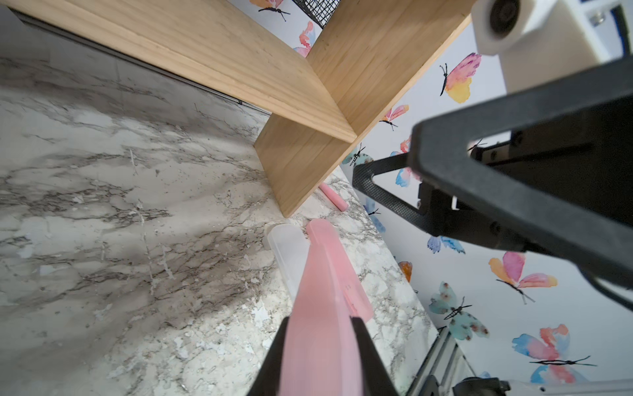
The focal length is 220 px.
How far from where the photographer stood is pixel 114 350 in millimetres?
206

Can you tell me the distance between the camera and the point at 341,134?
323 mm

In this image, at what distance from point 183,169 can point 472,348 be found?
80.3 centimetres

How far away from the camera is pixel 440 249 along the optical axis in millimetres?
643

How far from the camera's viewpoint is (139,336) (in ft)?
0.731

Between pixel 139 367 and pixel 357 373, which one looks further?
pixel 139 367

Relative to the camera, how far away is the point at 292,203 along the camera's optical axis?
449 mm

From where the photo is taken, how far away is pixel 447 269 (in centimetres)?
63.3

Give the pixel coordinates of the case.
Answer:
(321, 309)

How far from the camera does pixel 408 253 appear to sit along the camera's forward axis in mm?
698

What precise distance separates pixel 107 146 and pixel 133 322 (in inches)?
9.11

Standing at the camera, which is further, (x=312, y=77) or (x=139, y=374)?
(x=312, y=77)

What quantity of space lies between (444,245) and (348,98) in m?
0.496

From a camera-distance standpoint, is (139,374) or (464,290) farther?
(464,290)

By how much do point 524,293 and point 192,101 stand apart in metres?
0.875

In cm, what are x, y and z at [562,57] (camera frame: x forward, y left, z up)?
(10.0, -10.9, 6.1)

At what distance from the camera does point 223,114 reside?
53.0cm

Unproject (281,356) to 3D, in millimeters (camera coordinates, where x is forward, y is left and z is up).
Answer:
(70, 12, -46)
